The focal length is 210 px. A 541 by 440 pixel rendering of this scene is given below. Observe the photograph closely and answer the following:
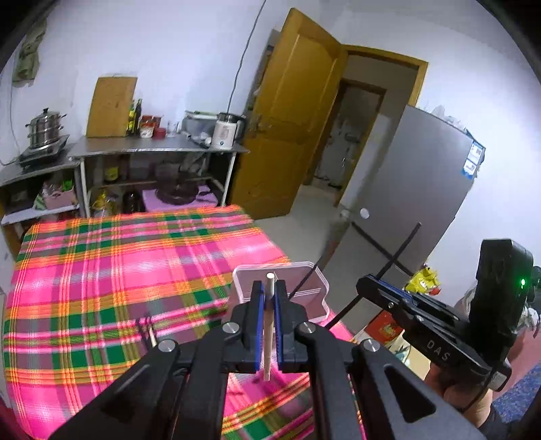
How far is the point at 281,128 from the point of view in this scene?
153.2 centimetres

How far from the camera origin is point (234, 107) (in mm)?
1531

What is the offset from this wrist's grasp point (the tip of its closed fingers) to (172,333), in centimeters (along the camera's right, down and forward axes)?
(-16.5, 14.1, 17.5)

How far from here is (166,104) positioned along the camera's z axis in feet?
3.85

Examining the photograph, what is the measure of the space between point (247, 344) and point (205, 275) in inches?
15.48

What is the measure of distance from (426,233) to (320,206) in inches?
82.80

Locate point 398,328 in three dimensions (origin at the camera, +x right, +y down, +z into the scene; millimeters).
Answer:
(847, 615, 1048)

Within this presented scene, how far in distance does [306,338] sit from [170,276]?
1.302 ft

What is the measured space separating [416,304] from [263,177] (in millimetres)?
1711

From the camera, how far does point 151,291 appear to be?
1.161 ft

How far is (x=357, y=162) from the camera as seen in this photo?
8.736 feet

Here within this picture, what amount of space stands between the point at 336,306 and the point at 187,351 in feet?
4.63

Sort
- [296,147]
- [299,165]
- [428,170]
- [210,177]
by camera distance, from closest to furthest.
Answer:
[428,170]
[210,177]
[296,147]
[299,165]

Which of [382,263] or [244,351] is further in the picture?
[382,263]

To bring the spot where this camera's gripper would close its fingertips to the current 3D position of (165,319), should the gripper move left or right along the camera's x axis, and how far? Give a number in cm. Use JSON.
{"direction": "left", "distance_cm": 18.4}

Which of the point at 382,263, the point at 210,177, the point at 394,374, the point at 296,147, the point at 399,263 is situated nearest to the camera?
the point at 394,374

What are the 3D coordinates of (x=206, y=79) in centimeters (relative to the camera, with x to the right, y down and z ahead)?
(-46.8, -117.4, 122.3)

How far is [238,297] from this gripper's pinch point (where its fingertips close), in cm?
14.9

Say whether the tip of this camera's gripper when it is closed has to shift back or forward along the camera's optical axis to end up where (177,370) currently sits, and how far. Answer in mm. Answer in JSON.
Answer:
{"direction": "back", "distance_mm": 72}

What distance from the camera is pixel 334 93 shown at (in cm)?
159.2

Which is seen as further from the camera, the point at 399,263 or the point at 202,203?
the point at 202,203

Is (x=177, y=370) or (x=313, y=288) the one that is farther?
(x=313, y=288)

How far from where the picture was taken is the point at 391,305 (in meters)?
0.14

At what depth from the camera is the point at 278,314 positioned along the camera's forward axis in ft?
0.30

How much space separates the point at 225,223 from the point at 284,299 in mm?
546

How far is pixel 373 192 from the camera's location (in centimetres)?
101.4

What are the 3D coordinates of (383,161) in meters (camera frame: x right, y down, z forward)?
(0.616, -0.375, 0.935)
